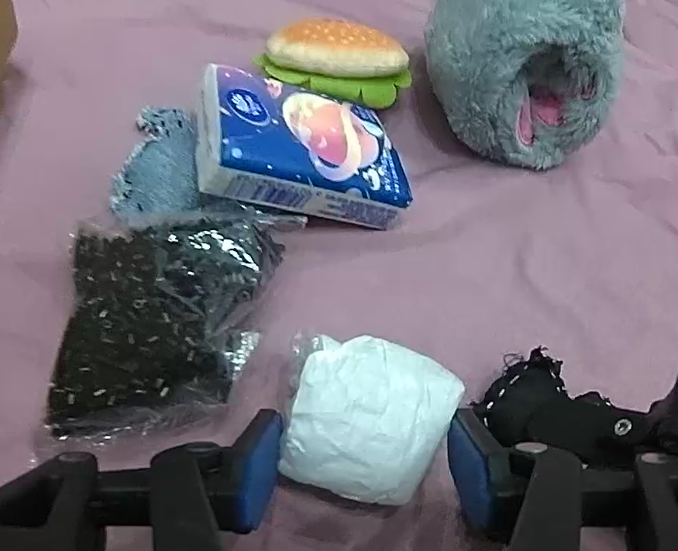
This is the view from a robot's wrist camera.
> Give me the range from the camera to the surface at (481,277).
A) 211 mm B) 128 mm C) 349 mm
A
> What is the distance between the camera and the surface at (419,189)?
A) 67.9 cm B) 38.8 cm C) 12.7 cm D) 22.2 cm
D
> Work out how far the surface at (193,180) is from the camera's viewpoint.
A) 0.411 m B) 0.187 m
B
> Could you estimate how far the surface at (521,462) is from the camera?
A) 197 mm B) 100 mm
B
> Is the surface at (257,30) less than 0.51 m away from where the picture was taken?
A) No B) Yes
B
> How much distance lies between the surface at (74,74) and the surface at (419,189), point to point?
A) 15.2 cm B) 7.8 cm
A
